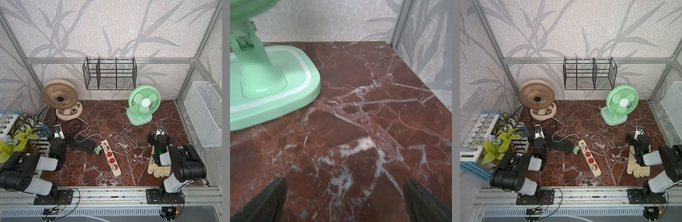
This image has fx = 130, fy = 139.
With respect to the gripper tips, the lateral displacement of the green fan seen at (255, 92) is 13.6 cm left.
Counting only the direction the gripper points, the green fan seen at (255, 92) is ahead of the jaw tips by 11.8 cm.
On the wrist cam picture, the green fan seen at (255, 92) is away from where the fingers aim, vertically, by 2.8 cm up.
